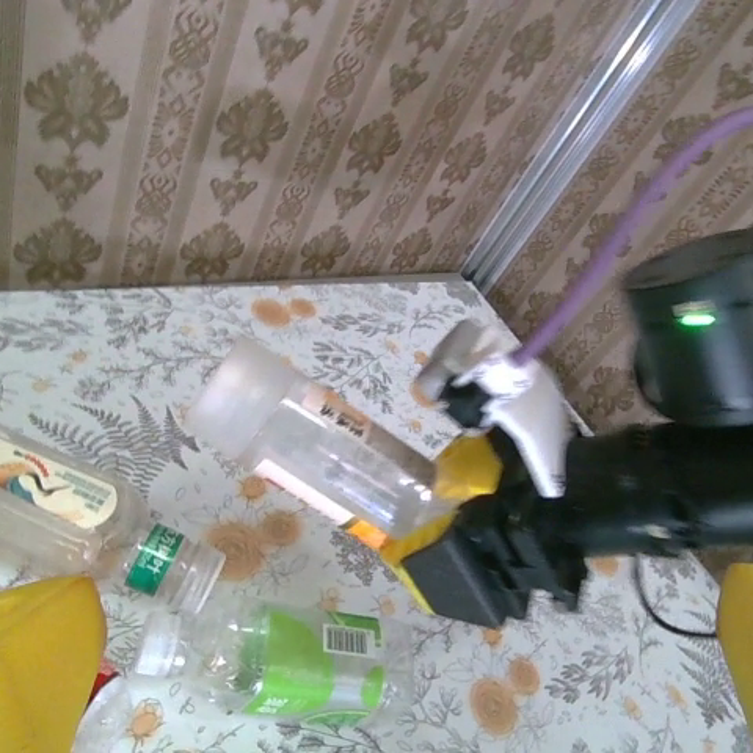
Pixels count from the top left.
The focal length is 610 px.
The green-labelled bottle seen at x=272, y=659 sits 0.280 metres from the gripper's fingertips.
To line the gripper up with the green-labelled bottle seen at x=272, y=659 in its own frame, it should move 0.070 metres to the left and 0.216 metres down.
